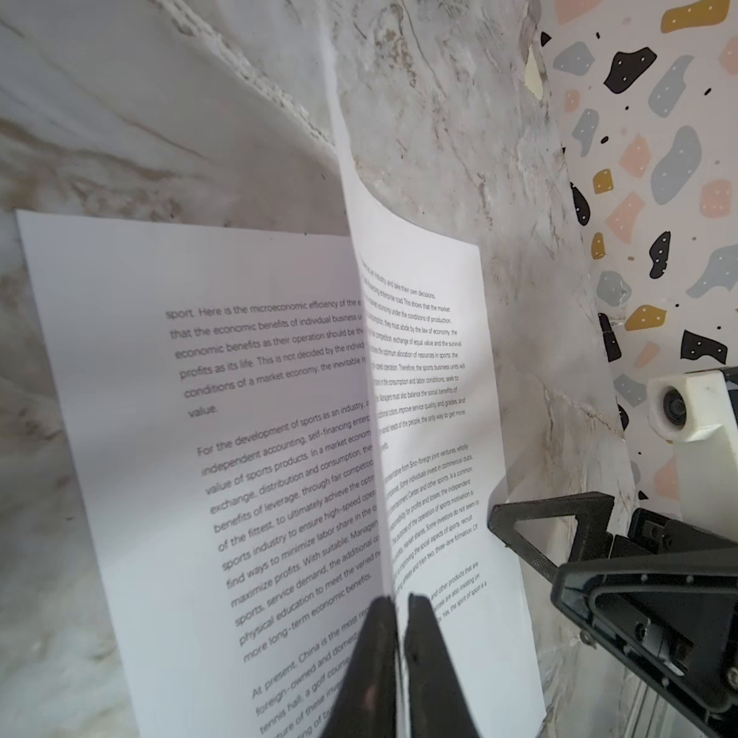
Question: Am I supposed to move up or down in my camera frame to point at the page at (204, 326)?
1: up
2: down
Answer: 1

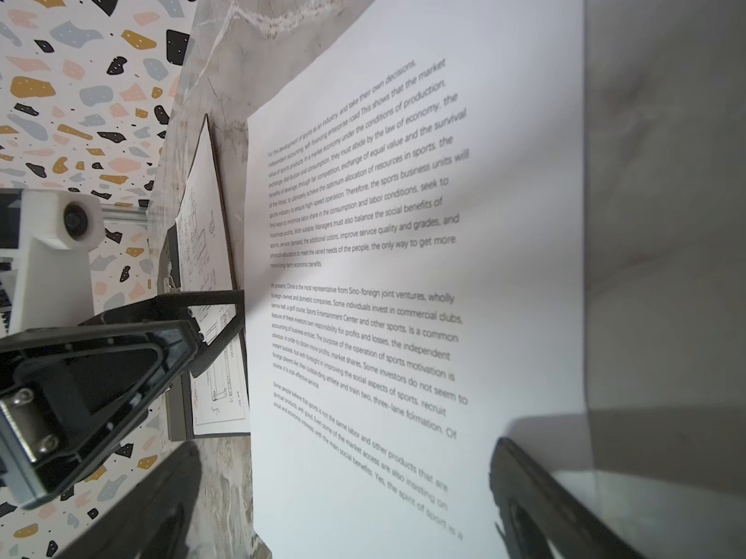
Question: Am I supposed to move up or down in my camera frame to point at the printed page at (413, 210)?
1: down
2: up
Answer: 2

